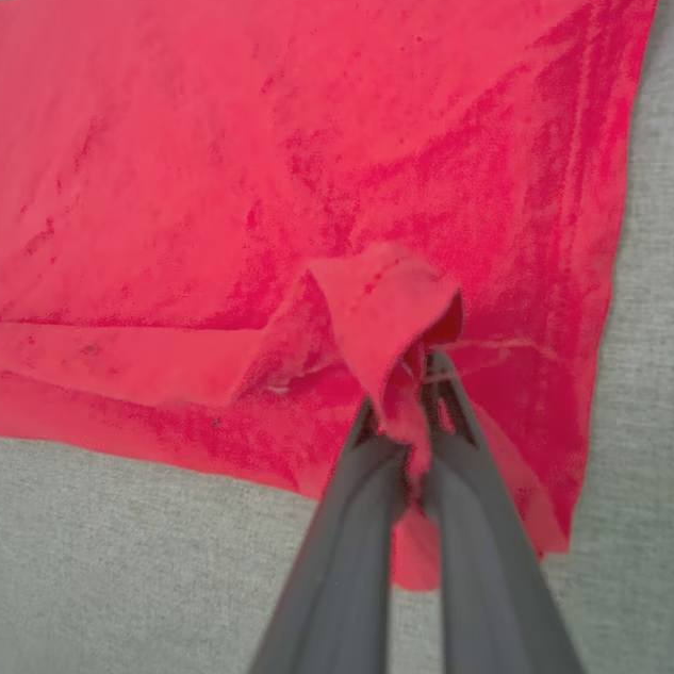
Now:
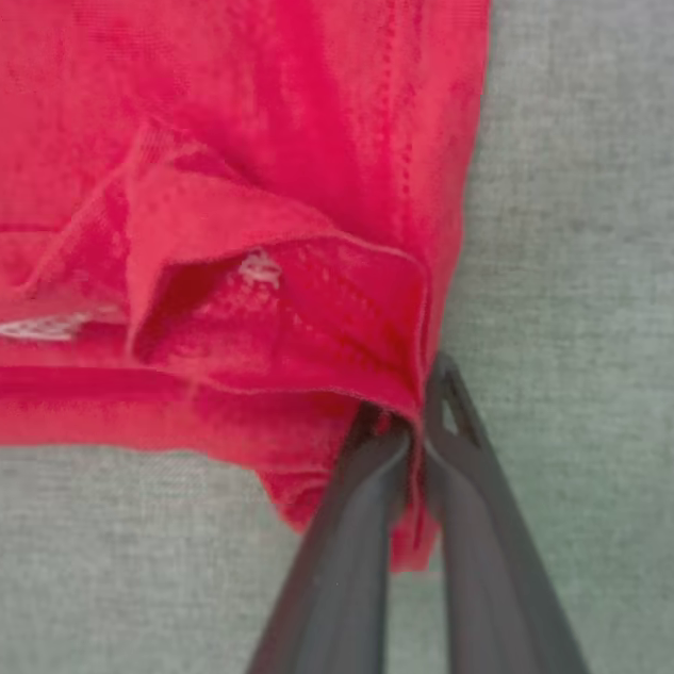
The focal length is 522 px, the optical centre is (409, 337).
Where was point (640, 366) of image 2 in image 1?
out of view
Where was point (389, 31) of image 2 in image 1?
[562, 250]
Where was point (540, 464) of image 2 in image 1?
out of view
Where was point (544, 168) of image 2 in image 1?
[673, 336]
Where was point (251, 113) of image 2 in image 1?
[473, 298]
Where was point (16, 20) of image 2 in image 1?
[345, 246]
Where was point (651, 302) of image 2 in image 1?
out of view
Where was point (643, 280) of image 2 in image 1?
out of view
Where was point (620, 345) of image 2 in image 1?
out of view
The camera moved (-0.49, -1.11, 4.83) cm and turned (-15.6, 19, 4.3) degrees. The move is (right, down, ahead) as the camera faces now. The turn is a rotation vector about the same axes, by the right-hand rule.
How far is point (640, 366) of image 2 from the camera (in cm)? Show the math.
Match in image 1: out of view, so can't triangulate
Depth by eye: about 10.2 cm
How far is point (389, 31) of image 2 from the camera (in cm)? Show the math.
Match in image 1: (562, 250)
Lens distortion: small
With the camera's turn undone = (562, 250) rotated by (15.6, -19, -4.3) degrees = (376, 93)
Shift in y = 93 - 31 = 62 px
Pixels from centre = 93 - 337 = -244 px
Depth = (focal length * move down - pixels from centre * move ahead) / shift = (522 * (-1.11) - (-244) * 4.83) / 62 = (-579.42 - (-1178.52)) / 62 = 599.1 / 62 = 9.7 cm
